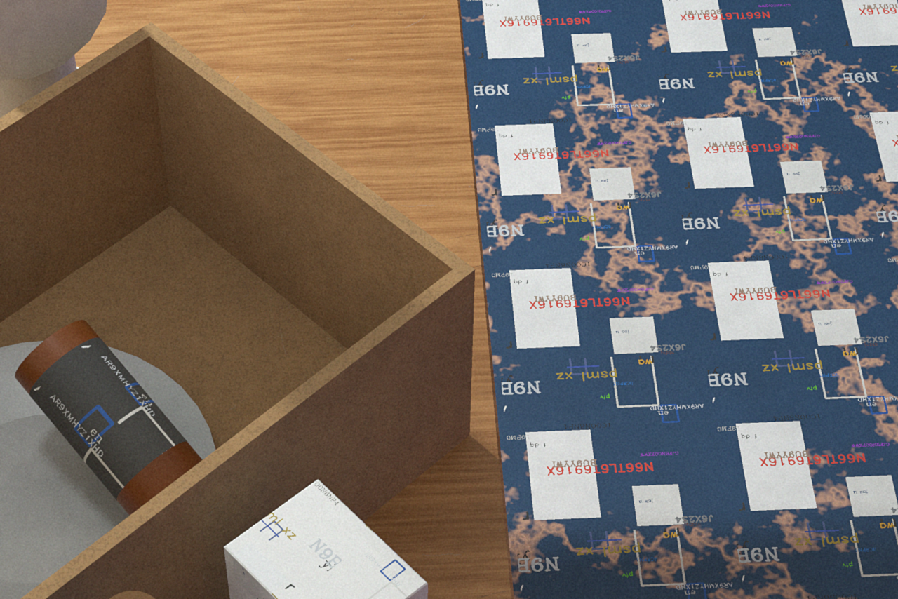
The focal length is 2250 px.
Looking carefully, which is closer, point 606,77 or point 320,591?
point 320,591

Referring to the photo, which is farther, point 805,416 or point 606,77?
point 606,77

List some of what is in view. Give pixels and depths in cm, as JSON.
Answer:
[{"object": "bottle", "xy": [105, 415], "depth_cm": 137.9}]

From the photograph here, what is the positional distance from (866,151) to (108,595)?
1.485m

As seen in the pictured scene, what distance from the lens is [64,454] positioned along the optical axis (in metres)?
1.464

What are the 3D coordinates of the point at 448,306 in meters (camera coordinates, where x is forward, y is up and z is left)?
(1.357, -0.004, 0.000)

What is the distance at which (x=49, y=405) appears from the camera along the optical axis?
139.1 centimetres

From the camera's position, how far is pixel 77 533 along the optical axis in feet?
4.677

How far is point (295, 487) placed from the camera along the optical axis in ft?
4.411

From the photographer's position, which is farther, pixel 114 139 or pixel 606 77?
pixel 606 77

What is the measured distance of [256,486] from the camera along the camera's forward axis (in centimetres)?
130.8

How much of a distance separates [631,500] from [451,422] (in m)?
0.810

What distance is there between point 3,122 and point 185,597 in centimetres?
33.2

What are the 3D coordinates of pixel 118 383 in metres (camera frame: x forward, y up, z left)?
(1.390, -0.052, 0.204)

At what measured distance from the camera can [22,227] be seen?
4.906 feet

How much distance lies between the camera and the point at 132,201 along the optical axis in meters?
1.571

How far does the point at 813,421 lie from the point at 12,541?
109.2cm

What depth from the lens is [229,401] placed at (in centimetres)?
149.8
